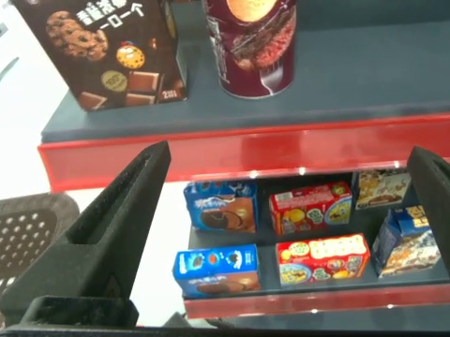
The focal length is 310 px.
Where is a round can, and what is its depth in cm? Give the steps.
Pixel: (249, 56)
Edges: (213, 49), (293, 49)
Size in pixels = 293 - 213 = 80 px
Physical size ≈ 6.2 cm
Distance from the camera = focal length × physical size / size in pixels = 310 × 6.2 / 80 = 24.0 cm
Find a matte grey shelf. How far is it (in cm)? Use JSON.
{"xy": [387, 65], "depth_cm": 27.6}
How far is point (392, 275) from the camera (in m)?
0.565
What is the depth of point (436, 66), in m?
0.271
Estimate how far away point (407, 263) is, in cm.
53.6
